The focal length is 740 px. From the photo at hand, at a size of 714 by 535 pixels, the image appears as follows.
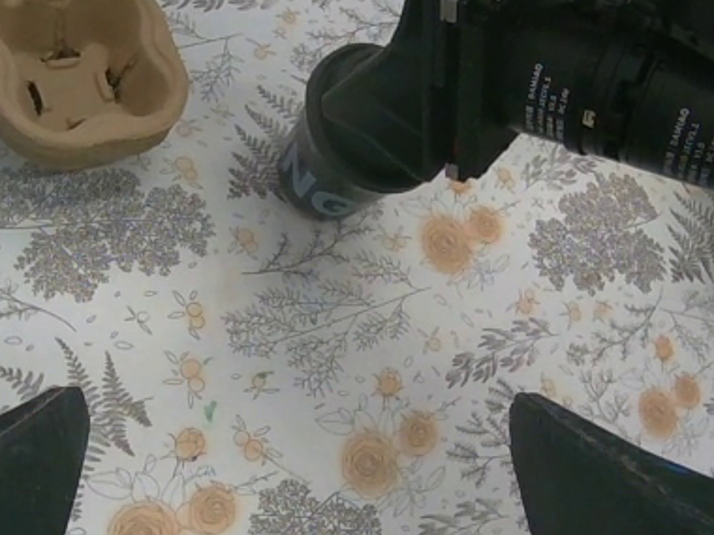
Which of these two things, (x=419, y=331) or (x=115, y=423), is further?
(x=419, y=331)

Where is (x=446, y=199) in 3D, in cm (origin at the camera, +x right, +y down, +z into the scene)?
(6.5, -4.9, 55.9)

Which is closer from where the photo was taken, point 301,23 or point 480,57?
point 480,57

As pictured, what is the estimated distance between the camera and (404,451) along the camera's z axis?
0.477 m

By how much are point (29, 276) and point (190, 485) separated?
0.490 ft

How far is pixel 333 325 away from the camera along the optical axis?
0.482 m

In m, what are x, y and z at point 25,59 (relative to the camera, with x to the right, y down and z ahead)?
(-0.189, -0.119, 0.414)

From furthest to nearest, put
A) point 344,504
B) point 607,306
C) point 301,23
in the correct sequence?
point 607,306, point 301,23, point 344,504

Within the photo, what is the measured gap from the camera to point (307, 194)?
47.0 cm

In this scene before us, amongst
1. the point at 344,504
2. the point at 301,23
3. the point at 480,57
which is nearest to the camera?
the point at 480,57

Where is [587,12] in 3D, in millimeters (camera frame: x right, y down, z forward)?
(87, -97, 293)

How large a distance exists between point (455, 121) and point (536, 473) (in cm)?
22.4

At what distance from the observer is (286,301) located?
472 mm

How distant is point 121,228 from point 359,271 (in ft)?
0.526

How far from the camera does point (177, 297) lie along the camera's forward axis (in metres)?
0.440

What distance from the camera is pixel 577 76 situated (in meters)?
0.289

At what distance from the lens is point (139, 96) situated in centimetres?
42.7

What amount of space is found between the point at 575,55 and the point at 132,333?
0.906ft

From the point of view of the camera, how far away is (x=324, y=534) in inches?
17.07

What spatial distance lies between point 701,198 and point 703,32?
0.490 metres

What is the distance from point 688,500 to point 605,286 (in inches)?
21.28

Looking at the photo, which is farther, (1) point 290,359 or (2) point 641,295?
(2) point 641,295

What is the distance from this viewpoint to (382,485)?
1.514 ft
